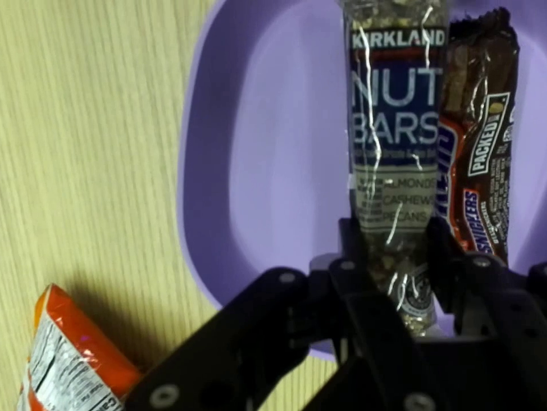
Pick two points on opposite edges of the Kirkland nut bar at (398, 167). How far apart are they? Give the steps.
Real size ≈ 3.1 cm
Endpoints: (350, 167), (437, 167)
Size in the image = 437 - 350 = 87 px
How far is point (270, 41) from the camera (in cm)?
20.2
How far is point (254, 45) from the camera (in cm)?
20.1
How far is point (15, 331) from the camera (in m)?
0.264
